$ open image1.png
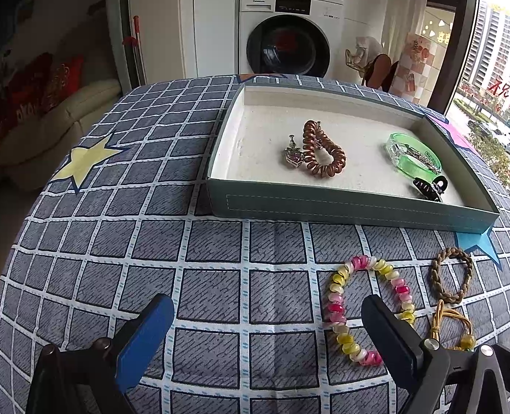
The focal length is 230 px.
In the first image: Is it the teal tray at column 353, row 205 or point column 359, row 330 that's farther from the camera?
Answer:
teal tray at column 353, row 205
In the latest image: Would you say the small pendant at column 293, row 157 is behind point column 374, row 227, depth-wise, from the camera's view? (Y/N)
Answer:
Y
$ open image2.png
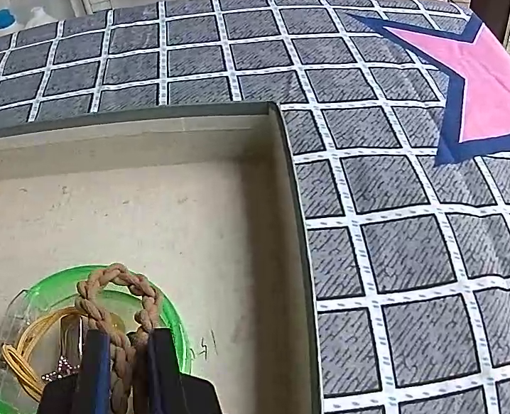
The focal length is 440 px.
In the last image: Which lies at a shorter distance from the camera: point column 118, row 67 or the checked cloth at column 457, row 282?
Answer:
checked cloth at column 457, row 282
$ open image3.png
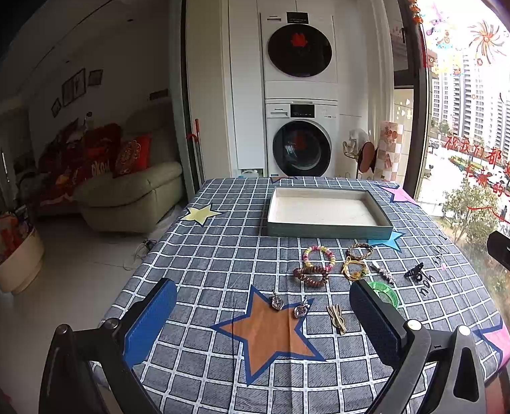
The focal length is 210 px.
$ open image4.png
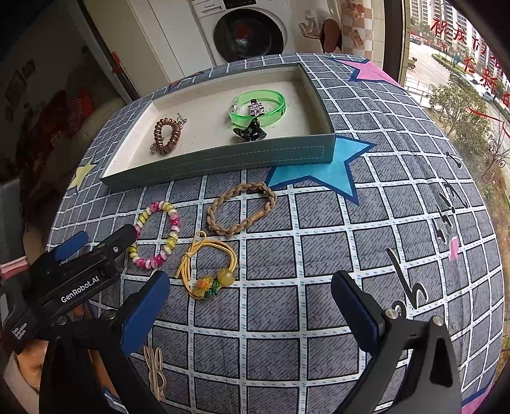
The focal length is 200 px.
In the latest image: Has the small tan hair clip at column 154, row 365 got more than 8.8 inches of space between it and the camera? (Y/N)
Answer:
N
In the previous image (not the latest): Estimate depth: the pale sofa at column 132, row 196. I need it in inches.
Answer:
46.3
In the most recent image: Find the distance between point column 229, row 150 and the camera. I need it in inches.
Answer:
6.8
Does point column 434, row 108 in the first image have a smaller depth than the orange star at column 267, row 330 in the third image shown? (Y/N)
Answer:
N
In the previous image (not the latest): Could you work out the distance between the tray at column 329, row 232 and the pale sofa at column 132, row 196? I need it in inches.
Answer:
48.1
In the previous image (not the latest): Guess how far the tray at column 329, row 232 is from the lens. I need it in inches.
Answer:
16.7
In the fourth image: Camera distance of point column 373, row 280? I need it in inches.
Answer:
4.8
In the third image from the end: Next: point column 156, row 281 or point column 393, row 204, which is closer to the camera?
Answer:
point column 156, row 281
